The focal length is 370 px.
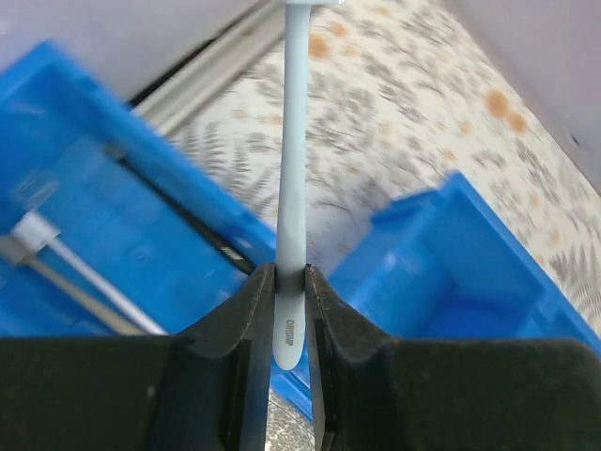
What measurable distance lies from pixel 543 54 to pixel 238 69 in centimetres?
38.4

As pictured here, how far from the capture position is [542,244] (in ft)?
1.579

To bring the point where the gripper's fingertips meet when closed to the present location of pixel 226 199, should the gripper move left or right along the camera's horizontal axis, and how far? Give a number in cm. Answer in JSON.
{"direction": "left", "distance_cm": 4.7}

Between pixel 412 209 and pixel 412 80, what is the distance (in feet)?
0.657

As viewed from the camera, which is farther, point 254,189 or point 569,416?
point 254,189

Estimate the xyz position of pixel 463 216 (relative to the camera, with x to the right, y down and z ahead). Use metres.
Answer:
(0.157, -0.011, 0.338)

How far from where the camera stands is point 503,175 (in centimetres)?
47.4

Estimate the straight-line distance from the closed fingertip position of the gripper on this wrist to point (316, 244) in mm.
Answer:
242

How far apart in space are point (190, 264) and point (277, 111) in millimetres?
183

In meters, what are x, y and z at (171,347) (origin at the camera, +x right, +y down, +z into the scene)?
(-0.011, 0.011, 0.034)

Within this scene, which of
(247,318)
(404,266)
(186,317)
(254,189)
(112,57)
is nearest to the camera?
(247,318)

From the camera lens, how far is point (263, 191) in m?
0.380

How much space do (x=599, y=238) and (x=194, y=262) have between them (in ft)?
1.808

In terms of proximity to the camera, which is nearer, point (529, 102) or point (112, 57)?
point (112, 57)

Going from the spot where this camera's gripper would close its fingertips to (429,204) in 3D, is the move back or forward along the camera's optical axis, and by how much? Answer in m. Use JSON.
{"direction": "forward", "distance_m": 0.167}

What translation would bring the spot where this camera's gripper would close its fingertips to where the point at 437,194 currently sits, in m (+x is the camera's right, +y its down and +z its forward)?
(0.126, -0.047, 0.168)

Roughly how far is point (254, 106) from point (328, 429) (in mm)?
361

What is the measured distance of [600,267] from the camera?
50.8 cm

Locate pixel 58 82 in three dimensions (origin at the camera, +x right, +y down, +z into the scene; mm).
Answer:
(-153, -95, 237)

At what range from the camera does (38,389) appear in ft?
0.102

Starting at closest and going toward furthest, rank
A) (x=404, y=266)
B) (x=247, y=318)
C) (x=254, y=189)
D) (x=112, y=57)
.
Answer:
(x=247, y=318)
(x=112, y=57)
(x=254, y=189)
(x=404, y=266)

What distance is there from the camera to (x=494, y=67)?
488mm

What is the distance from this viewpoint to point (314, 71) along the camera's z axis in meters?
0.409

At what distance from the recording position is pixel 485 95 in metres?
0.479

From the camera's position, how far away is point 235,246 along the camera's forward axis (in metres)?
0.352

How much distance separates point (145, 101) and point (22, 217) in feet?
0.488

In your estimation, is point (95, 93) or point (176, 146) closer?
point (95, 93)
